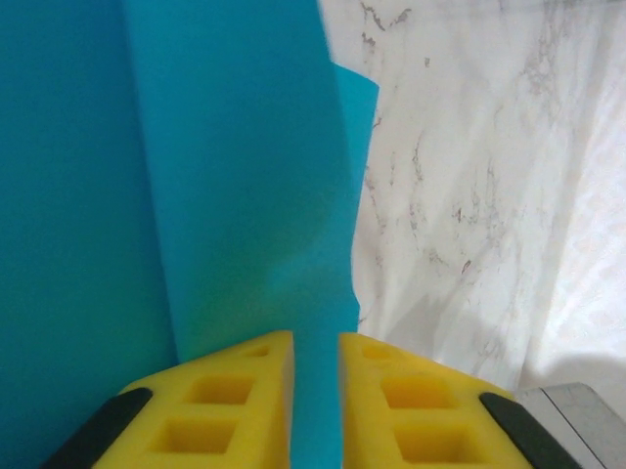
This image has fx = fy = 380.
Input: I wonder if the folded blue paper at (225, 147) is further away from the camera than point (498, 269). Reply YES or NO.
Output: NO.
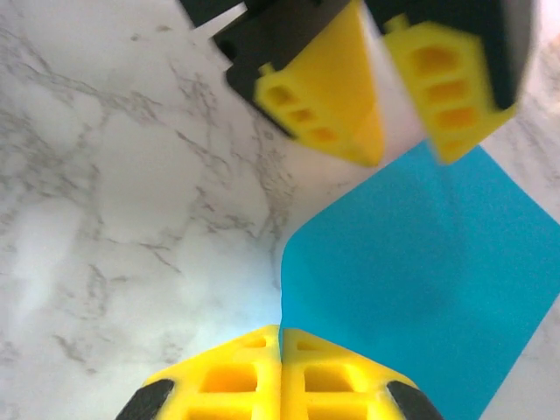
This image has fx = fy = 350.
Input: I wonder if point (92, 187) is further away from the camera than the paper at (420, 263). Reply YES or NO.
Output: NO.
